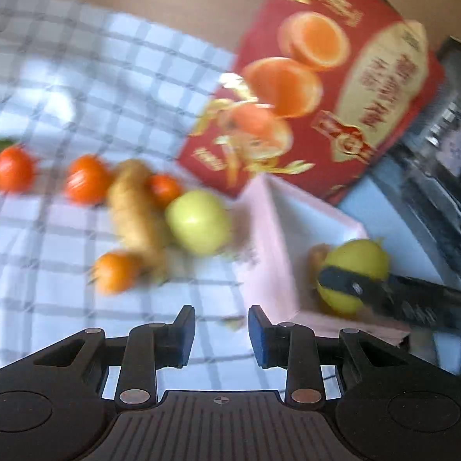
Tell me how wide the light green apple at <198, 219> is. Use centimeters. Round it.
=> 5 cm
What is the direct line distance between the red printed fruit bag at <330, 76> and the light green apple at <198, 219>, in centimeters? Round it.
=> 23 cm
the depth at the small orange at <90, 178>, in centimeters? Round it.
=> 24 cm
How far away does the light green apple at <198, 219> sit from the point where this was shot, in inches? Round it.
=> 10 in
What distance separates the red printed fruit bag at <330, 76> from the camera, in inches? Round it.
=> 11 in
